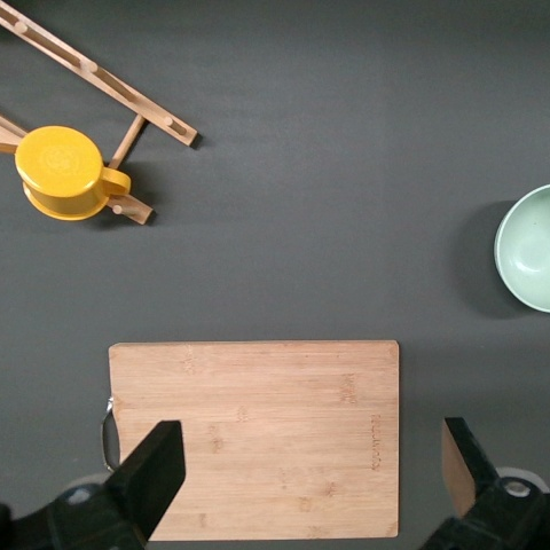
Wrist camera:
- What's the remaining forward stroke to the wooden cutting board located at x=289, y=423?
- 0.339 m more.
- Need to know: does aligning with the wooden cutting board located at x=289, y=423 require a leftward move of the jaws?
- Yes.
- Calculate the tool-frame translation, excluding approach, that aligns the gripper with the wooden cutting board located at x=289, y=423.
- Go 0.052 m to the left and 0.134 m down.
